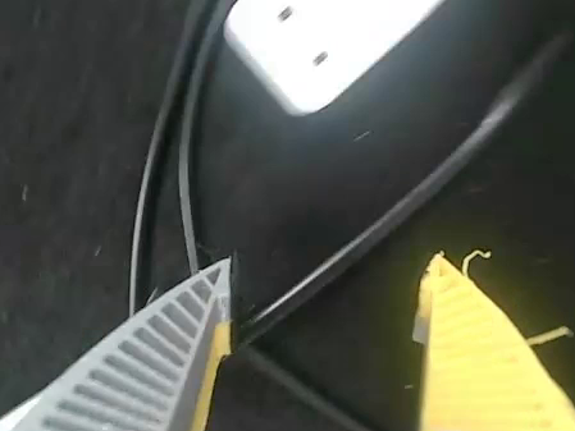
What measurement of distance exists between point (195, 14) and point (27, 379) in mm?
98

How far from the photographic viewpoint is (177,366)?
3.88 inches

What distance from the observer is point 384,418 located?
15.9 cm

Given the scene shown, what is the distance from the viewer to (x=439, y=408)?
89 mm

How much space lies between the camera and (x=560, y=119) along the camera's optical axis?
153 mm

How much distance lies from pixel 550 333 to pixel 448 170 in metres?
0.054

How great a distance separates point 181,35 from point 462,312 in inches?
3.50

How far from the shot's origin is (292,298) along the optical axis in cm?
15.1

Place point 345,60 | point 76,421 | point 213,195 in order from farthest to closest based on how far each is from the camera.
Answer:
1. point 213,195
2. point 345,60
3. point 76,421

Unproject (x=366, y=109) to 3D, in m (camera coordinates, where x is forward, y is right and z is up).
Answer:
(0.146, 0.020, 0.027)

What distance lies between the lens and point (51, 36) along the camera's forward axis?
0.135m

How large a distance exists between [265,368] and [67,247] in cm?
5.9

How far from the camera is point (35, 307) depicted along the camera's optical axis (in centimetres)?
14.4

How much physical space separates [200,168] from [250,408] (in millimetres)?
64

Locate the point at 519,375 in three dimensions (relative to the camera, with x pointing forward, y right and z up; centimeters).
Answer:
(9.3, 3.7, -2.5)

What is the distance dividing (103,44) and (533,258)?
12.3 cm

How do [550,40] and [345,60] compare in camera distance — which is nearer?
[345,60]

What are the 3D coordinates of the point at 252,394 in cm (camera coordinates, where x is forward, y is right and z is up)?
(15.4, -0.9, -4.7)

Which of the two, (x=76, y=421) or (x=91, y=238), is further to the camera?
(x=91, y=238)

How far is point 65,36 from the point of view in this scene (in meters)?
0.135

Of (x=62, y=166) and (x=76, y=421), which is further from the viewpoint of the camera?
(x=62, y=166)

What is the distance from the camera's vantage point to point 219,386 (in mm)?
153

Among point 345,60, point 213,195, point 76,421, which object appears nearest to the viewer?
point 76,421
